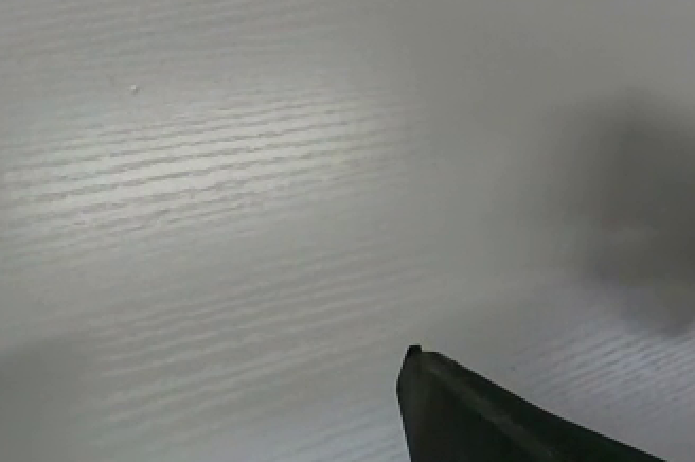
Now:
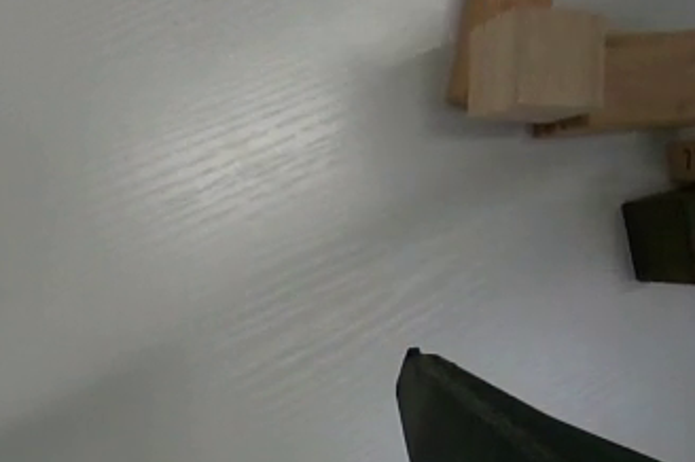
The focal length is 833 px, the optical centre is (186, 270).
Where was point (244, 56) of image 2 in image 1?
[457, 47]
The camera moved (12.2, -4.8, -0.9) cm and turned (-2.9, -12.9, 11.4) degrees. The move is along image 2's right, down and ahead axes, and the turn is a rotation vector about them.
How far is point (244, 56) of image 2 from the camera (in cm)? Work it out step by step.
Same point in image 1: (457, 47)
Lens distortion: small
Without the rotation = (457, 47) rotated by (2.9, 12.9, -11.4) degrees = (628, -100)
Disparity in x = 628 - 244 = 384 px
Pixels from centre = 628 - 186 = 442 px
Depth = (focal length × move right - pixels from centre × move ahead) / disparity = (833 × 12.2 - 442 × (-0.9)) / 384 = (10162.6 - (-397.8)) / 384 = 10560.4 / 384 = 27.5 cm
